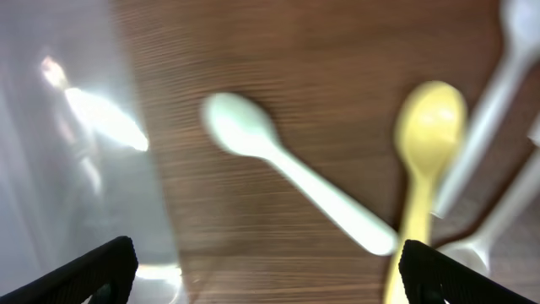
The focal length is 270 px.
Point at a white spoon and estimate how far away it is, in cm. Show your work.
Pixel: (239, 123)
Endpoints: (204, 102), (396, 237)
Apparent size = sqrt((396 - 204)^2 + (237 - 102)^2) = 235 px
Actual size: about 16.0 cm
Depth = focal length * actual size / apparent size = 270 * 16.0 / 235 = 18.4 cm
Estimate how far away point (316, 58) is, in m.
0.173
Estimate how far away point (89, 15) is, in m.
0.189
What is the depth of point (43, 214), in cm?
22.4
